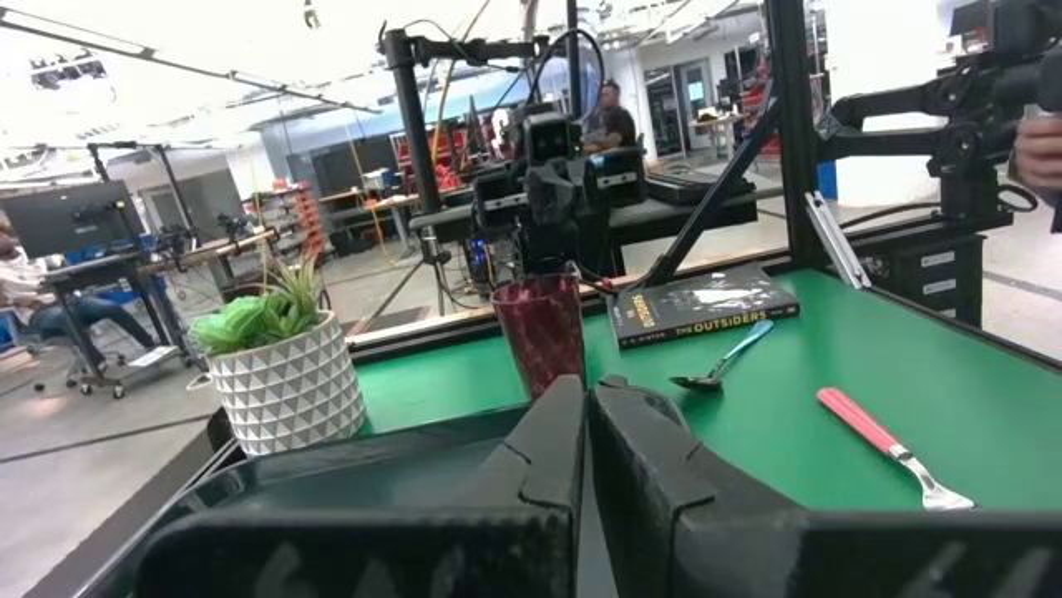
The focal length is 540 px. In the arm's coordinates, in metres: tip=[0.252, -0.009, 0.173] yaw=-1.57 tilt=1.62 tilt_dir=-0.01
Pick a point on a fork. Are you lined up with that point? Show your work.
Fork: at (842, 404)
Spot straight below the gripper: below the image
Offset right in the image ≈ 0.201 m
Offset up in the image ≈ 0.300 m
Image right, in the arm's axes = (cos(yaw), sin(yaw)) = (cos(-1.57), sin(-1.57)) = (0.001, -1.000)
Image up, in the arm's axes = (-sin(yaw), cos(yaw)) = (1.000, 0.001)
Move = offset right × image right + offset up × image up = 0.201 × (0.001, -1.000) + 0.300 × (1.000, 0.001) = (0.300, -0.201) m
New position = tip + move = (0.252, -0.009) + (0.300, -0.201) = (0.552, -0.210) m
Distance to move = √(0.300² + (-0.201)²) = 0.361 m
Lined up (within 0.02 m)? 0.361 ≥ 0.02, so no
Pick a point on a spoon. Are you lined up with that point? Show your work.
Spoon: at (709, 382)
Spot straight below the gripper: below the image
Offset right in the image ≈ 0.114 m
Offset up in the image ≈ 0.373 m
Image right, in the arm's axes = (cos(yaw), sin(yaw)) = (cos(-1.57), sin(-1.57)) = (0.001, -1.000)
Image up, in the arm's axes = (-sin(yaw), cos(yaw)) = (1.000, 0.001)
Move = offset right × image right + offset up × image up = 0.114 × (0.001, -1.000) + 0.373 × (1.000, 0.001) = (0.373, -0.114) m
New position = tip + move = (0.252, -0.009) + (0.373, -0.114) = (0.625, -0.123) m
Distance to move = √(0.373² + (-0.114)²) = 0.390 m
Lined up (within 0.02 m)? 0.390 ≥ 0.02, so no
